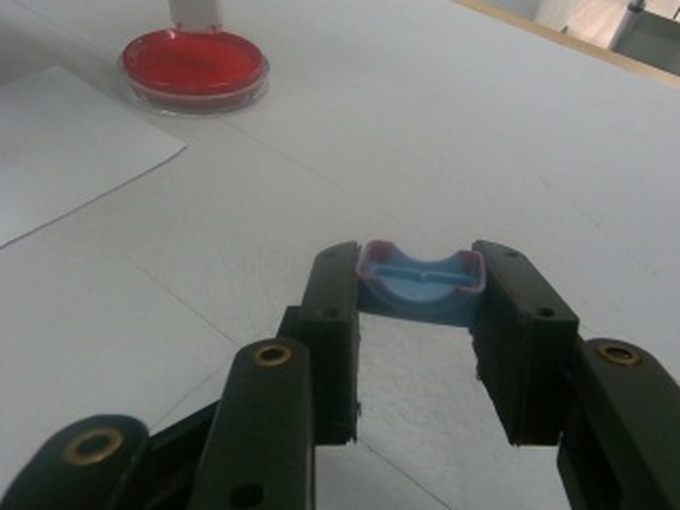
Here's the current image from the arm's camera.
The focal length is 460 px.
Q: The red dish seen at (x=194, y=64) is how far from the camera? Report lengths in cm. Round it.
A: The red dish seen at (x=194, y=64) sits about 26 cm away.
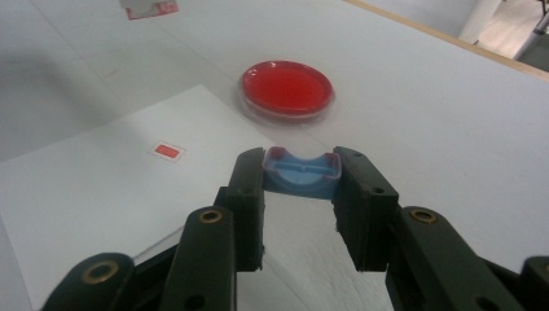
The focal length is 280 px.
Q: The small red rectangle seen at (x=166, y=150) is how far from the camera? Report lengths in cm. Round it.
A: The small red rectangle seen at (x=166, y=150) sits about 18 cm away.
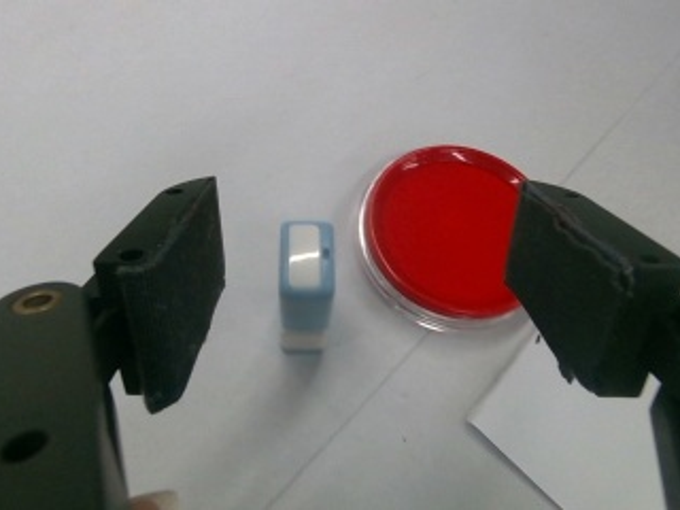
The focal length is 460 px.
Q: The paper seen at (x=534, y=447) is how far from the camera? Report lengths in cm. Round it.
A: The paper seen at (x=534, y=447) sits about 16 cm away.
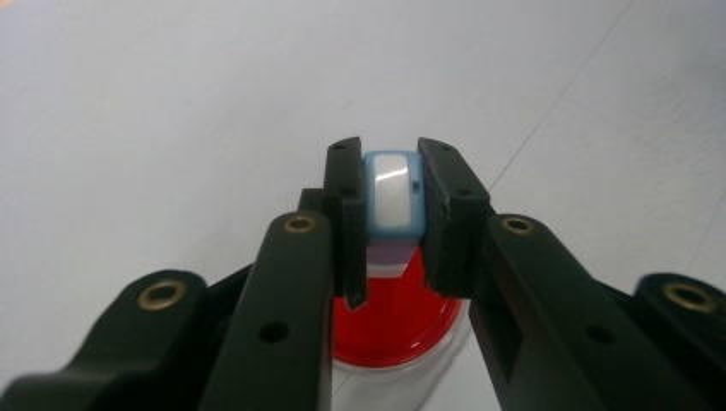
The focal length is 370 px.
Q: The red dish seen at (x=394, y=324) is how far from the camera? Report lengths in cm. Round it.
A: The red dish seen at (x=394, y=324) sits about 14 cm away.
